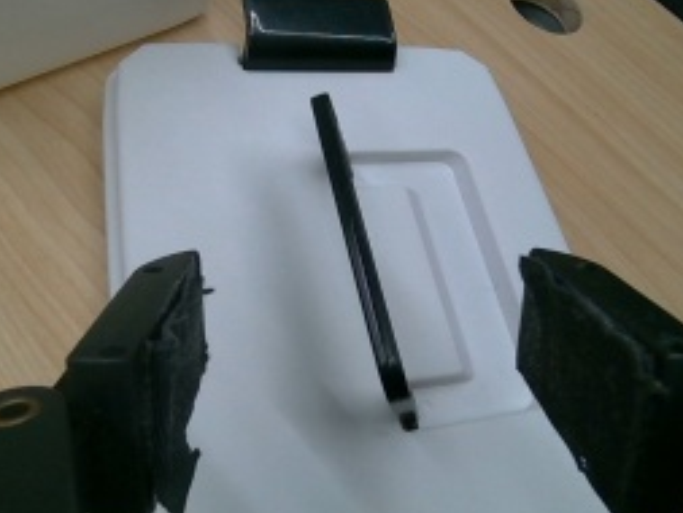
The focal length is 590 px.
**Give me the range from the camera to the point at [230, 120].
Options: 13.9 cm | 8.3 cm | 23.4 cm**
23.4 cm

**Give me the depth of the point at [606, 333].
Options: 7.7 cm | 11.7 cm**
7.7 cm

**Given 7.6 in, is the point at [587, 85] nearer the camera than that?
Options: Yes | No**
No

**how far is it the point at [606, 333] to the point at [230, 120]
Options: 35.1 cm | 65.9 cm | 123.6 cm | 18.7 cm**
18.7 cm

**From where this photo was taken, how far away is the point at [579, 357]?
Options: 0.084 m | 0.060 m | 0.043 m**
0.084 m

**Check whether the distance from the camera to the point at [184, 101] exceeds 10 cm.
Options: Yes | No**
Yes

